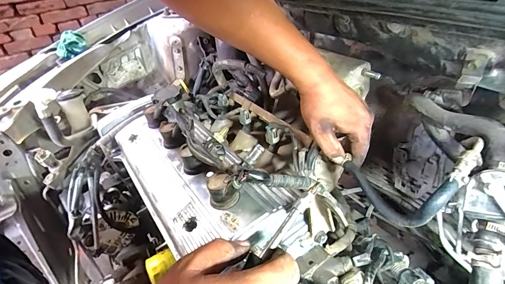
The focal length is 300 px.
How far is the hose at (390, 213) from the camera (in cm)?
36.8
